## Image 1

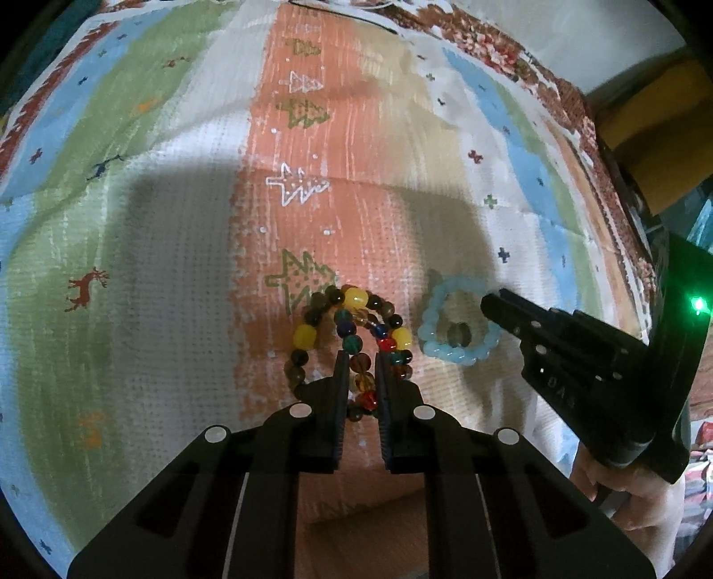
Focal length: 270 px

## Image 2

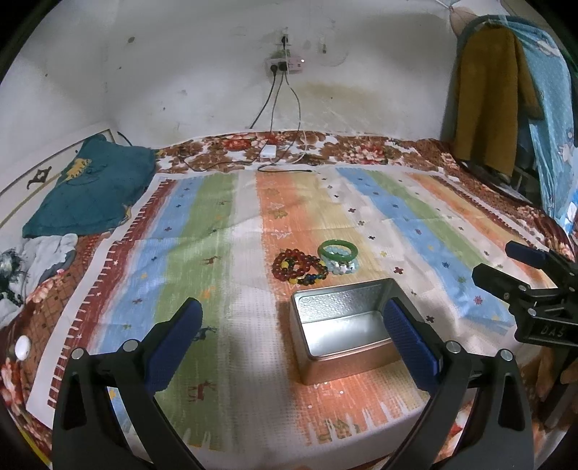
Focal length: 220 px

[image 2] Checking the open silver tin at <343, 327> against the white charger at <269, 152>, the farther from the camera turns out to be the white charger.
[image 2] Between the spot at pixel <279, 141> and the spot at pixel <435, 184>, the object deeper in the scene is the spot at pixel <279, 141>.
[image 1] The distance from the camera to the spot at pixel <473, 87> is three hundred forty millimetres.
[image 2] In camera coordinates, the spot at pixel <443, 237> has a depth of four hundred seventy-nine millimetres.
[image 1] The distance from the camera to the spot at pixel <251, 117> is one hundred fifty-four millimetres.
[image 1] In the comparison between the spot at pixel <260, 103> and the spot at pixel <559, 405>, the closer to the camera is the spot at pixel <559, 405>.
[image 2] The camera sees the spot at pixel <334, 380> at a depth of two hundred nineteen millimetres.
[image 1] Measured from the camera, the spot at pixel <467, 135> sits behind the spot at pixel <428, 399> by ninety-seven millimetres.
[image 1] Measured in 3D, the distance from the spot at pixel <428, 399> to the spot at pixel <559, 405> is ninety-two millimetres.
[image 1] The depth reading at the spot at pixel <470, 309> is two hundred four millimetres.
